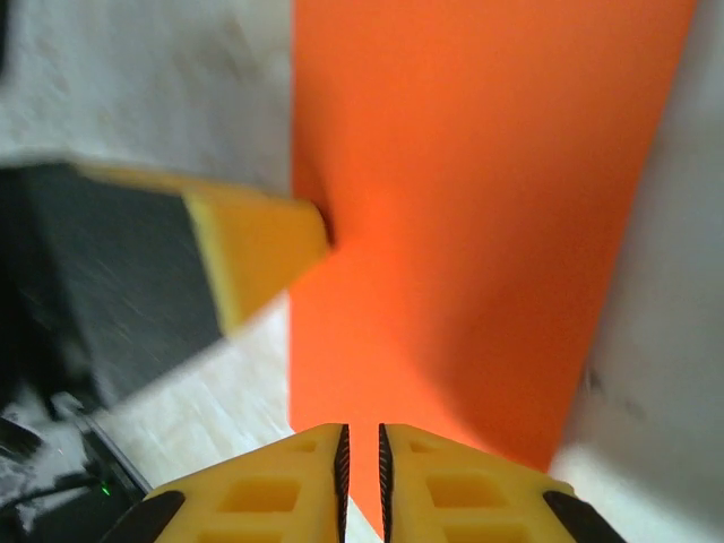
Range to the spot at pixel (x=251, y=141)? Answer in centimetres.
approx. 14.6 centimetres
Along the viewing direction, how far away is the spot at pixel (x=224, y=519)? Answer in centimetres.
approx. 5.7 centimetres
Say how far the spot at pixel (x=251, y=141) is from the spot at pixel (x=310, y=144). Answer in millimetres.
approx. 29 millimetres
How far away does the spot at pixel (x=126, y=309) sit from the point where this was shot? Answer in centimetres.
approx. 10.1 centimetres
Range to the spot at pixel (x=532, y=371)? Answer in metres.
approx. 0.095 metres
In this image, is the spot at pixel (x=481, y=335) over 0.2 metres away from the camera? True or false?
false
